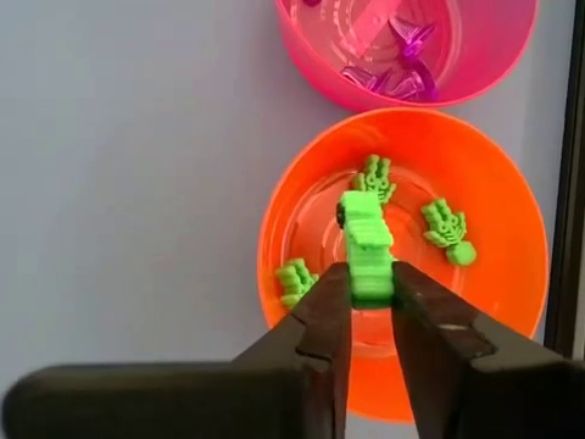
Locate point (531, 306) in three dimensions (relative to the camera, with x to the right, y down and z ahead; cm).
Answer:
(9.8, 3.6, 15.3)

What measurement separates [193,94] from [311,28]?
6.5 centimetres

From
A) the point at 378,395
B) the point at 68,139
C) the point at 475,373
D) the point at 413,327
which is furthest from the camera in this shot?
the point at 68,139

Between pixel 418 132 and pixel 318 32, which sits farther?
pixel 318 32

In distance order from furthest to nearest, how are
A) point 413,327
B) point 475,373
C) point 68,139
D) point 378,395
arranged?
1. point 68,139
2. point 378,395
3. point 413,327
4. point 475,373

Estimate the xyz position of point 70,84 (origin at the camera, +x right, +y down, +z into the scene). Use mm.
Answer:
(-93, -57, 174)

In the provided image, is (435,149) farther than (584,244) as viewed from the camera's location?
No

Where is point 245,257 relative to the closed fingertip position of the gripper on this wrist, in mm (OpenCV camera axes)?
(-41, 0, 72)

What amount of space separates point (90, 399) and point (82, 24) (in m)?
0.186

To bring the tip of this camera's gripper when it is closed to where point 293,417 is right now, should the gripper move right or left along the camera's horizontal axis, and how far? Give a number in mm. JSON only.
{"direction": "left", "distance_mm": 20}

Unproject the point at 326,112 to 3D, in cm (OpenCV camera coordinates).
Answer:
(1.7, -5.2, 19.0)

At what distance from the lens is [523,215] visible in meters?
0.158

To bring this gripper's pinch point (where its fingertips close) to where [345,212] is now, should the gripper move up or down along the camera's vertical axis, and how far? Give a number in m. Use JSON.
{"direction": "up", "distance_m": 0.019}

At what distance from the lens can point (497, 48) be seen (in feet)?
0.560

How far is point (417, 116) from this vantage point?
151mm

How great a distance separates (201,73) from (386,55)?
0.296ft

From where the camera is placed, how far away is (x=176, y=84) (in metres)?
0.180

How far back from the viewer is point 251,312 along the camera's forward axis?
17.9 cm

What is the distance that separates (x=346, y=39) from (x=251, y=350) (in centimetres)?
17.1

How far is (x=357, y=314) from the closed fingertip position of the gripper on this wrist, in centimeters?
8.0

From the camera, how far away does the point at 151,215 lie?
175 mm

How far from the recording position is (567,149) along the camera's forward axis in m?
0.206

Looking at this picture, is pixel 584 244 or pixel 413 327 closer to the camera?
pixel 413 327

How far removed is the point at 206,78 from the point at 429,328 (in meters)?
0.155

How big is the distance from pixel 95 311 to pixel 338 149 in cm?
12.0

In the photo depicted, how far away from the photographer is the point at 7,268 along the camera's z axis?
16.7cm

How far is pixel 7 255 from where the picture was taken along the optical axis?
167mm
